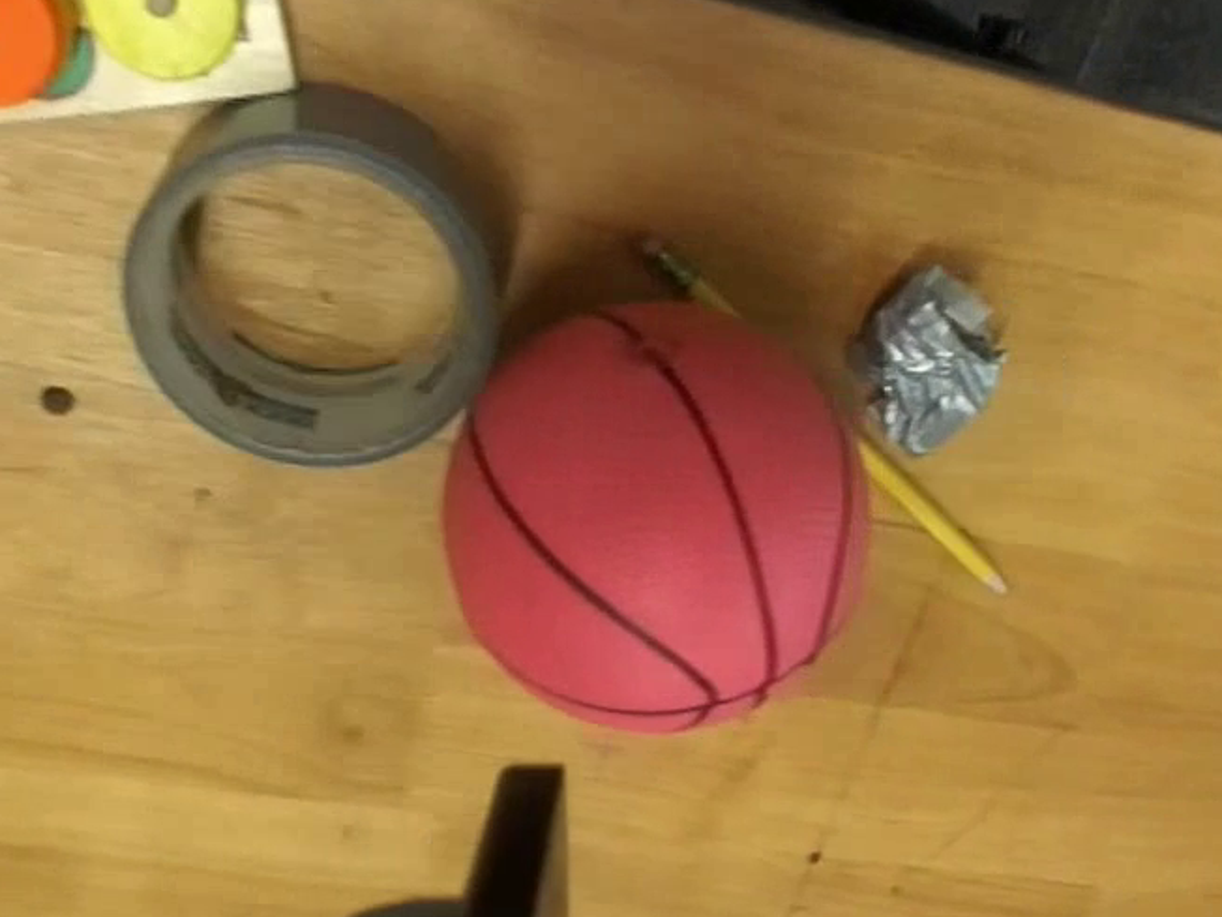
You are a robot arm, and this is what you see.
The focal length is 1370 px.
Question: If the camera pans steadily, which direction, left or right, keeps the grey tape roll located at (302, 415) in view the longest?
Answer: left

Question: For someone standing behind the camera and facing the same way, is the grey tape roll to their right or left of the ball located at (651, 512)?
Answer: left

